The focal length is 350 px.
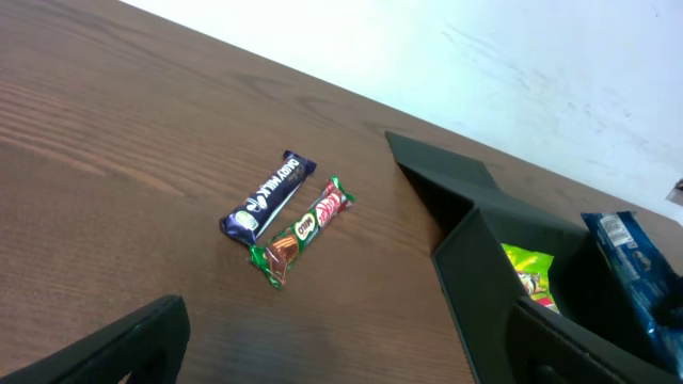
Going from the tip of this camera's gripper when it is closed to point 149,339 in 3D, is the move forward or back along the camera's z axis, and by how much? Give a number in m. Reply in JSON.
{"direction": "back", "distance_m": 0.017}

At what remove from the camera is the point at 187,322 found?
98 mm

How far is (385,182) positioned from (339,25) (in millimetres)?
289

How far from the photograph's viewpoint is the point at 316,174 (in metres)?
0.400

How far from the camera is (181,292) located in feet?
0.787

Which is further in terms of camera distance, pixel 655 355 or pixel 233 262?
pixel 655 355

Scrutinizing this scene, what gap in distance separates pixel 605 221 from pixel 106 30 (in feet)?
2.051

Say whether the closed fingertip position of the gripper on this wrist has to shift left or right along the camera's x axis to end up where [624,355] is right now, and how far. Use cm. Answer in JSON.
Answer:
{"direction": "right", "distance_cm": 5.2}

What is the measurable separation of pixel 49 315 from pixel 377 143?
0.411m

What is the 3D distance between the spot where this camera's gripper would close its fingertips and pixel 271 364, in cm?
16.5

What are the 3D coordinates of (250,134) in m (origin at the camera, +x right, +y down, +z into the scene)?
(-0.109, -0.067, 0.403)

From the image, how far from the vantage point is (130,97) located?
364 millimetres

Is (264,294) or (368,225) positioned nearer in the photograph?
(264,294)

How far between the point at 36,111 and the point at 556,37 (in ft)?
2.386

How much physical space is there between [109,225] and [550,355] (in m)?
0.282

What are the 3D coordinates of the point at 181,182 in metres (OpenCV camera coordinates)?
(-0.145, -0.009, 0.309)

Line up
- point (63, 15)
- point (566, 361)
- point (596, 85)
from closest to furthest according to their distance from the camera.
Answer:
point (566, 361) < point (63, 15) < point (596, 85)

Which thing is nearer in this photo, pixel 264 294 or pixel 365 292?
pixel 264 294

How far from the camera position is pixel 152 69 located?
416 mm

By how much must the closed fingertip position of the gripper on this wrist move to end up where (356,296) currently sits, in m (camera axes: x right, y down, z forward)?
(0.012, 0.056, 0.205)

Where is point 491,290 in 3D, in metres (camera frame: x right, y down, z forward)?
(0.126, 0.084, 0.295)

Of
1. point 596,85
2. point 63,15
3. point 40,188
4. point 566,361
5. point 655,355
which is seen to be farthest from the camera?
point 596,85

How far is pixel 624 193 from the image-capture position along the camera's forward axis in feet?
2.755

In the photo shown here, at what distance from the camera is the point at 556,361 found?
74 millimetres

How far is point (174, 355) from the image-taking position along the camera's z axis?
0.293 feet

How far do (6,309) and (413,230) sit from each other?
0.341 metres

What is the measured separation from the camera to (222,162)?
0.350 metres
